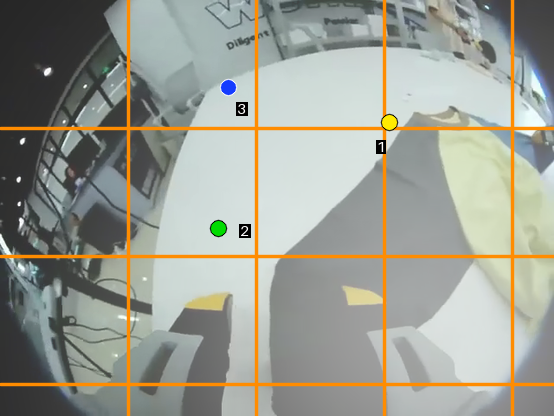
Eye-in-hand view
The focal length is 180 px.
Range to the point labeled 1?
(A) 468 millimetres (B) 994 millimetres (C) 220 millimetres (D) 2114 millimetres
(C)
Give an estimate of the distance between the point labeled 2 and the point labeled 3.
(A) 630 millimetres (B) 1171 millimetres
(A)
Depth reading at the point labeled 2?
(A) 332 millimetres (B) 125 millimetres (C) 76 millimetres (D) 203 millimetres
(D)
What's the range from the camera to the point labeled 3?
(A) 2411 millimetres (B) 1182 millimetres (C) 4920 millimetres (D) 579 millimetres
(D)
